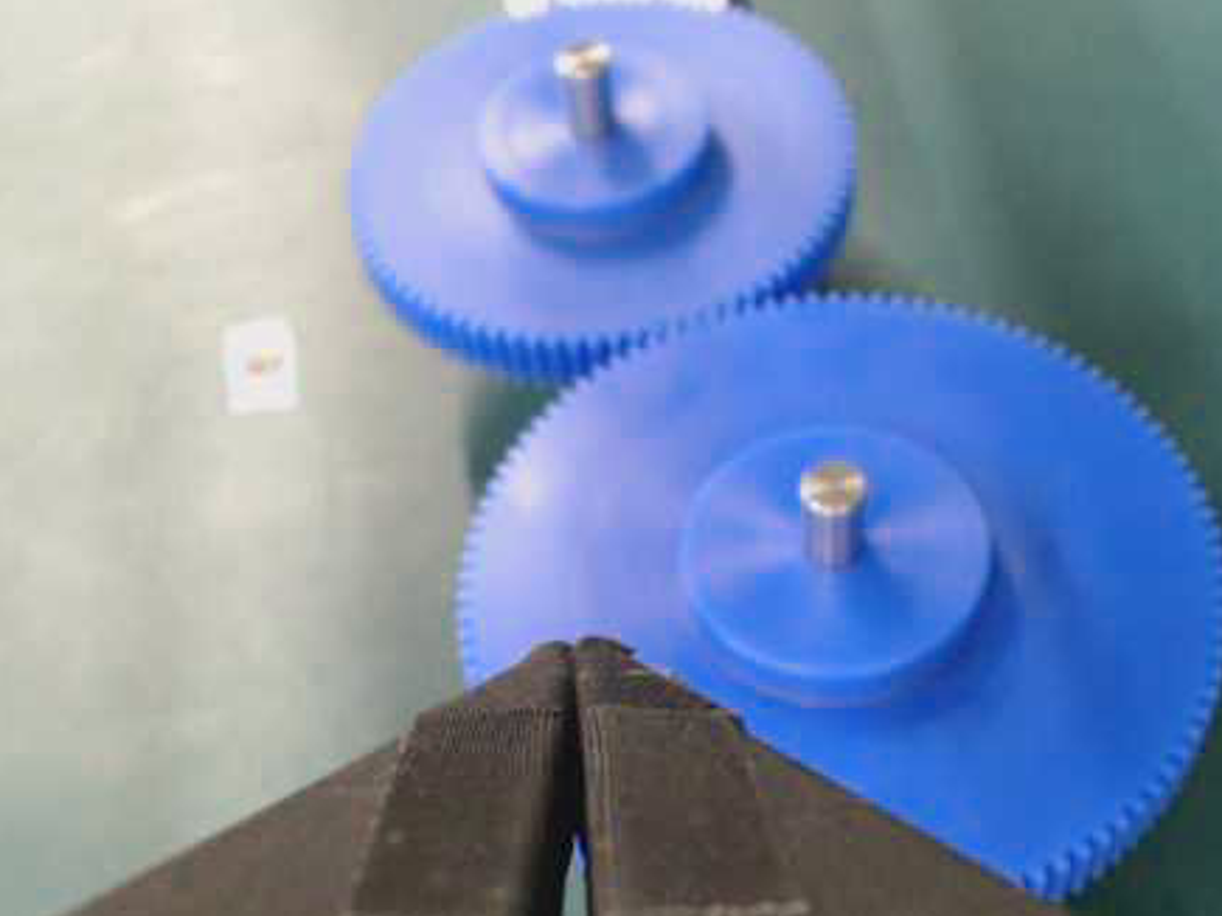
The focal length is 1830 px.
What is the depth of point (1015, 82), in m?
0.512
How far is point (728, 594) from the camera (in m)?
0.354
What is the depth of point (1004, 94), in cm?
50.9
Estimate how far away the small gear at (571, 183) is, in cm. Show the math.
Actual span ≈ 12.3 cm
Endpoints: (366, 265), (833, 80)
Span in the image = √((833 − 366)² + (265 − 80)²) = 502 px
Depth = focal length × actual span / span in the image = 1830 × 12.3 / 502 = 44.8 cm
